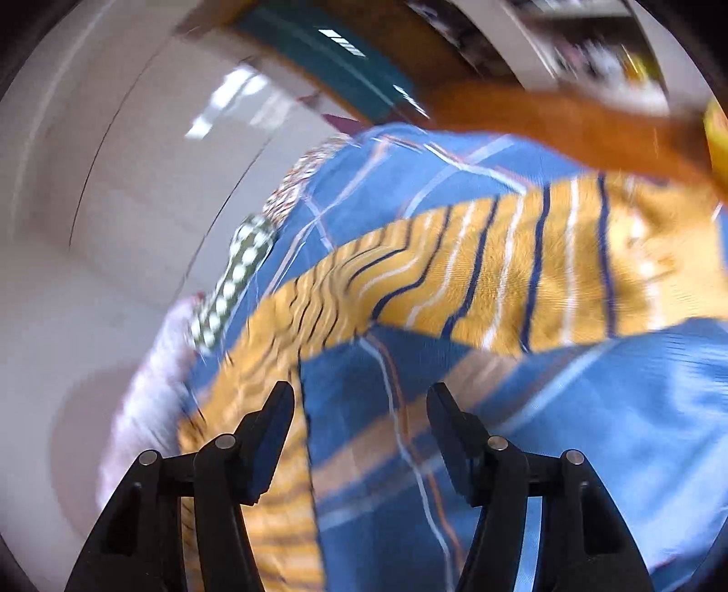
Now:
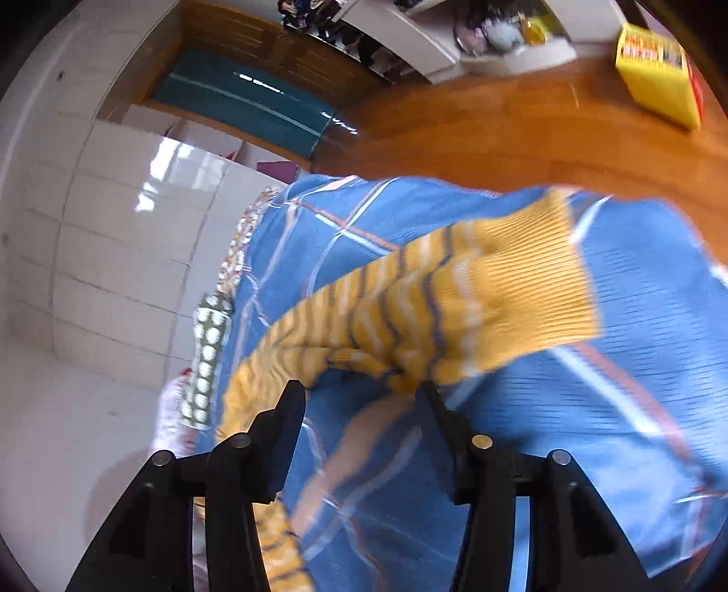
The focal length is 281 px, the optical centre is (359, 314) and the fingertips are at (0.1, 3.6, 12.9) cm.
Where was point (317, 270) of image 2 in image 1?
[424, 194]
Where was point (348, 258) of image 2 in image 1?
[470, 187]
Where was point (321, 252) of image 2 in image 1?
[429, 180]
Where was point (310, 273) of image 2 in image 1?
[412, 197]
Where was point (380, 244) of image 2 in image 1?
[515, 179]
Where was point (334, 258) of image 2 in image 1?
[448, 187]
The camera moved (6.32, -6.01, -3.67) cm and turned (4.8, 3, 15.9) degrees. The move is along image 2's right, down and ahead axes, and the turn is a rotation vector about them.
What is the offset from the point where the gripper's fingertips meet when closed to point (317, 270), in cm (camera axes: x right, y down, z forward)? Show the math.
Match in image 1: (424, 194)
Lens distortion: too large to triangulate
Estimated depth ~ 31.1 cm
Right of the camera = (x - centre x) * depth / focal length = (317 - 359) * 31.1 / 281 = -4.6 cm
Down from the camera = (y - centre y) * depth / focal length = (270 - 314) * 31.1 / 281 = -4.9 cm
Offset = (right, down, depth) - fingertips = (-4.6, -4.9, 31.1) - (0.1, 3.6, 12.9) = (-4.7, -8.5, 18.2) cm
Is that point where the fingertips would close? no
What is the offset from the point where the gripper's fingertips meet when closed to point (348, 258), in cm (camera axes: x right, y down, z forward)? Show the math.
Match in image 1: (470, 187)
Lens distortion: too large to triangulate
Estimated depth ~ 26.3 cm
Right of the camera = (x - centre x) * depth / focal length = (348 - 359) * 26.3 / 281 = -1.0 cm
Down from the camera = (y - centre y) * depth / focal length = (258 - 314) * 26.3 / 281 = -5.2 cm
Offset = (right, down, depth) - fingertips = (-1.0, -5.2, 26.3) - (0.1, 3.6, 12.9) = (-1.1, -8.8, 13.4) cm
Is that point where the fingertips would close? no
